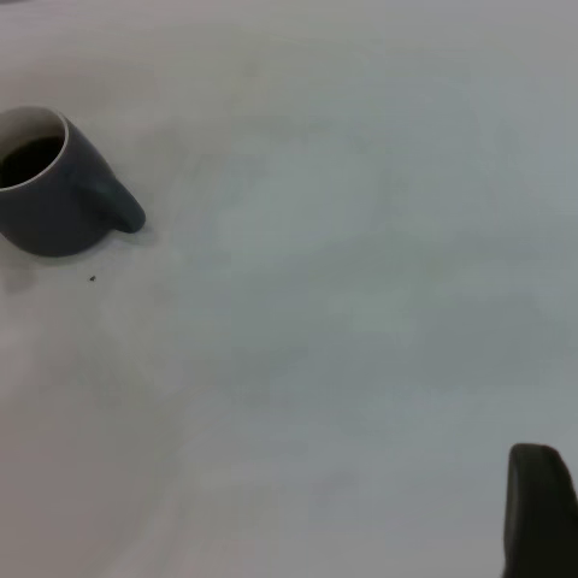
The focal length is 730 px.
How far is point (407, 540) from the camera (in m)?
0.453
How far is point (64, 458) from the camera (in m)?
0.494
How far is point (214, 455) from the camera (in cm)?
48.7
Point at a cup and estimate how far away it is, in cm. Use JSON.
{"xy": [48, 193], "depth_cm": 51.5}
